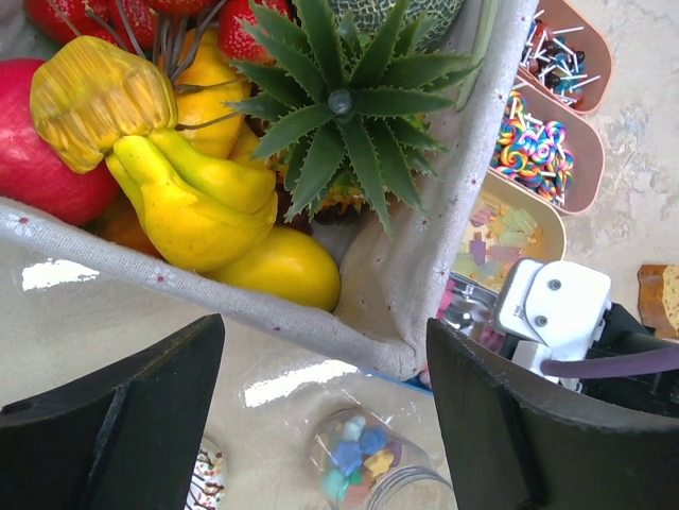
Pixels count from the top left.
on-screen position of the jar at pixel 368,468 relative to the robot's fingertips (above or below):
Below.
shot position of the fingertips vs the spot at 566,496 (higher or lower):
Higher.
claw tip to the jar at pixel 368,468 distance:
16.0 centimeters.
